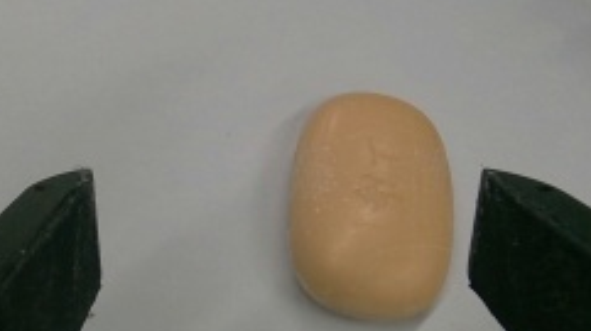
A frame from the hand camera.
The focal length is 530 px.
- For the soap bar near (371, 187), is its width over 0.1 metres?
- no
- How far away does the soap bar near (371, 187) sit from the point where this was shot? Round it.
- 0.18 metres
